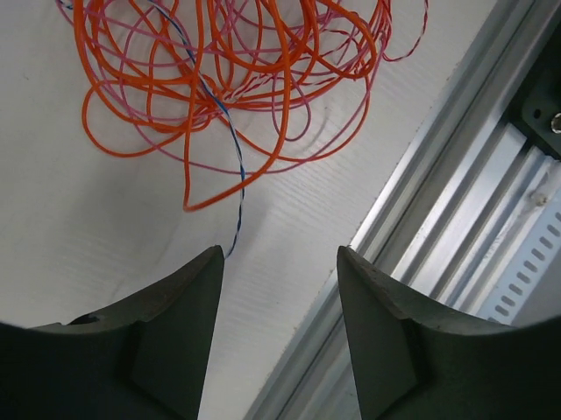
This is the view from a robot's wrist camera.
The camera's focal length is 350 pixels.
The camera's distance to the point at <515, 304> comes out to 0.26m.
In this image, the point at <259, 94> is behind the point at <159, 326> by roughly 0.10m.
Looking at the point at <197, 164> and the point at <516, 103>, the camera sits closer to the point at <197, 164>.
